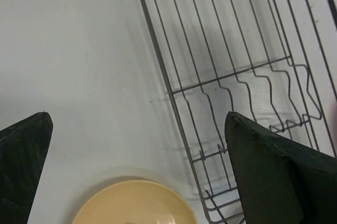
left or right from the fingertips to the divider prongs at x=271, y=90: Right.
forward gap from the fingertips along the approach axis to the divider prongs at x=271, y=90: 21.3 centimeters.
